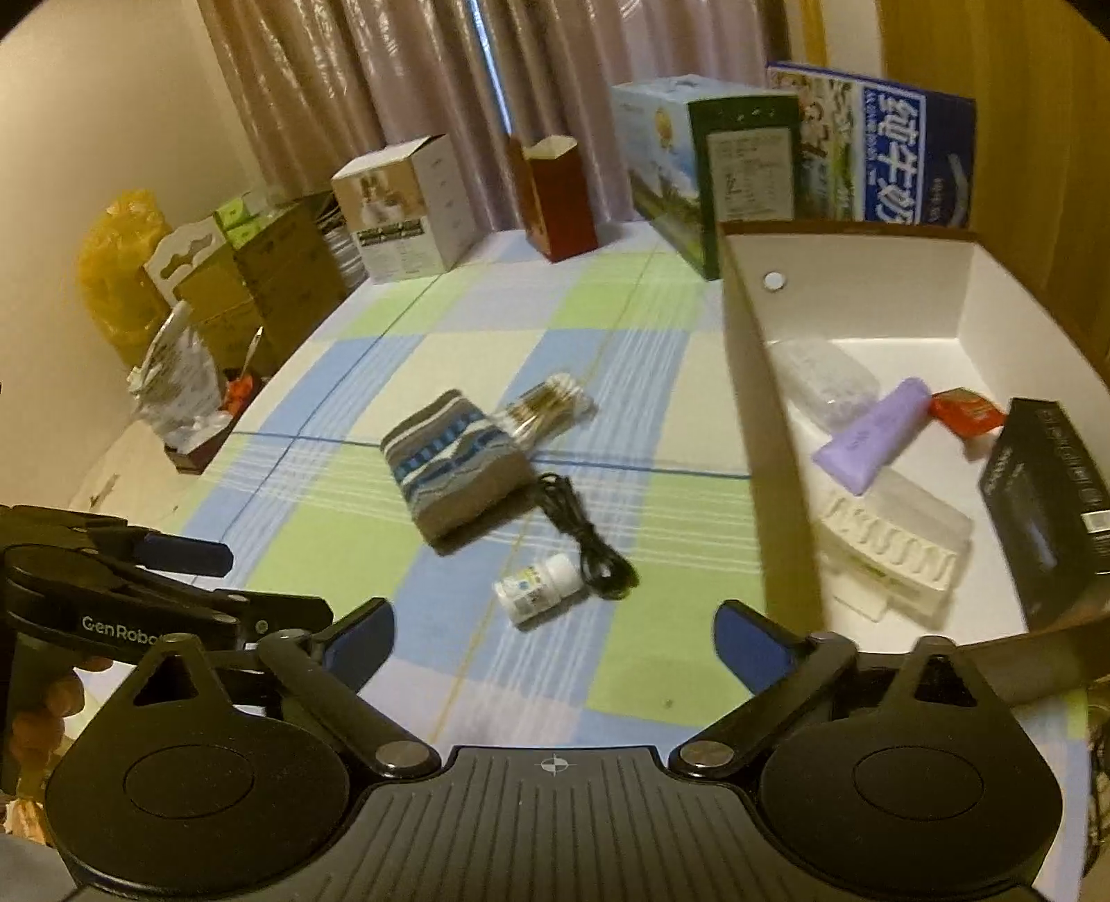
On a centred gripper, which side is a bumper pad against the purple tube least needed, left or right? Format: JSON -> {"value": "left"}
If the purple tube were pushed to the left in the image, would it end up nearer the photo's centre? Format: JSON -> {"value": "yes"}
